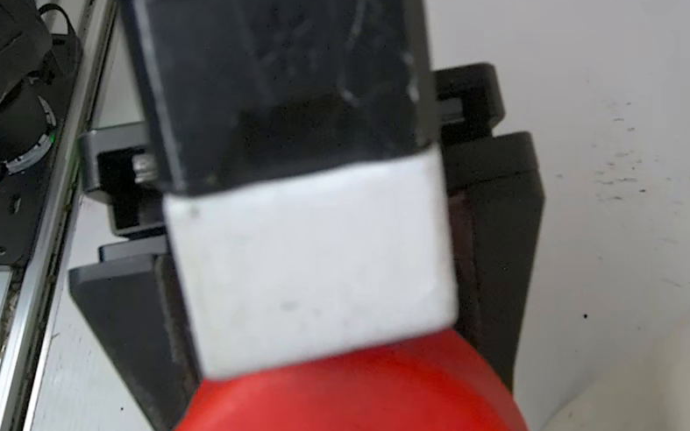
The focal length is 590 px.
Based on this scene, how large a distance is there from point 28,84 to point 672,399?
43.0 cm

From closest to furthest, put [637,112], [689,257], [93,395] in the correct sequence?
[93,395], [689,257], [637,112]

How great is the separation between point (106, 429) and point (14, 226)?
152 millimetres

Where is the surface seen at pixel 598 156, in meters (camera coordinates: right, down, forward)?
(0.236, -0.053, 0.532)

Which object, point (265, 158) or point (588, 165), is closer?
point (265, 158)

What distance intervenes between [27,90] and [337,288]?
42.9cm

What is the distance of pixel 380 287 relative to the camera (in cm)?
7.0

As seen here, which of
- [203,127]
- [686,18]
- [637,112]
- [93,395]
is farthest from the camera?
[686,18]

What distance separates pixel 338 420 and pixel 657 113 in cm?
58.6

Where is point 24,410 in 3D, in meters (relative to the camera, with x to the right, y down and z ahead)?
(-0.206, 0.115, 0.408)

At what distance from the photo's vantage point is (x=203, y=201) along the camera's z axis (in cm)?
6.5

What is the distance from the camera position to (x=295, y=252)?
0.222 ft

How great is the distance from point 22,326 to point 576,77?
51.3 cm

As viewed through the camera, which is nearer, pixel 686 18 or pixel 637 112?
pixel 637 112

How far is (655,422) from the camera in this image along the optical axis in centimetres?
22.5

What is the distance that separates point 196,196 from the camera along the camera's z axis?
0.214 feet

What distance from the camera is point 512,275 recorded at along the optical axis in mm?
151

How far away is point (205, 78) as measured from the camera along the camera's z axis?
0.061 meters

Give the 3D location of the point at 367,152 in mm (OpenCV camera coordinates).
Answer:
(3, -7, 65)

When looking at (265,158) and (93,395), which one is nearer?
(265,158)

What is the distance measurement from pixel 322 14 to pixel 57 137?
0.466m

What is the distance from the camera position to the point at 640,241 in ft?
1.632

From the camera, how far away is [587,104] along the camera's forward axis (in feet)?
1.828
